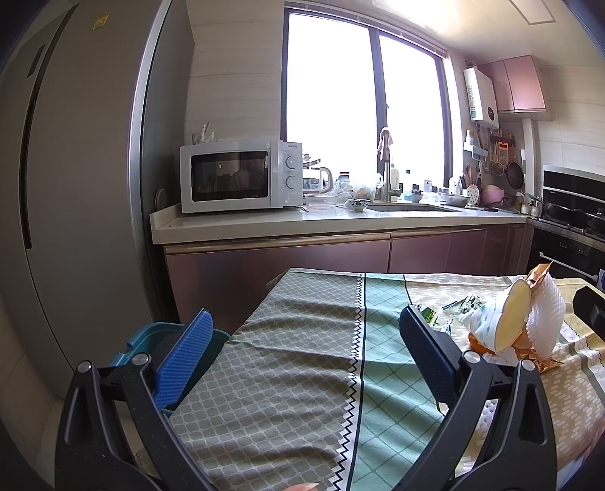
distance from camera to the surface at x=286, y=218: 27.5in
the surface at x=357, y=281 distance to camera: 17.7in
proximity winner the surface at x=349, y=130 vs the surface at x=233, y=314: the surface at x=233, y=314
